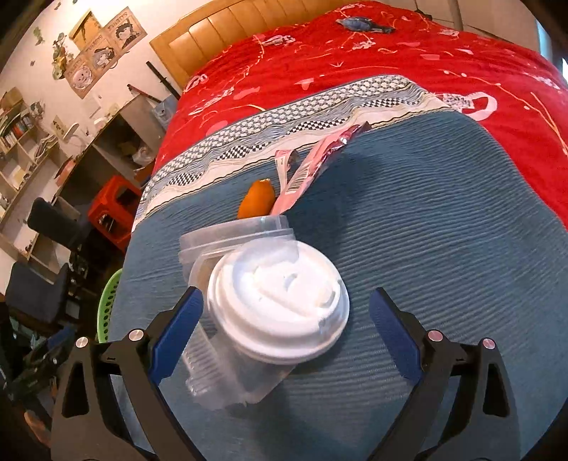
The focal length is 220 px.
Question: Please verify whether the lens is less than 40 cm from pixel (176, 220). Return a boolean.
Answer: true

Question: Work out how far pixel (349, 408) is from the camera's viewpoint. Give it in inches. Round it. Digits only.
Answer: 4

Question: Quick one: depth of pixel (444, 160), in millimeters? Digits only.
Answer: 177

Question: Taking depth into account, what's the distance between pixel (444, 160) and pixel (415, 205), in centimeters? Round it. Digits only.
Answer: 8

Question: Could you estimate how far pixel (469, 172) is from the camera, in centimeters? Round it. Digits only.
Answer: 16

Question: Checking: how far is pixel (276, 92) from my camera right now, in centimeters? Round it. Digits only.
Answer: 43

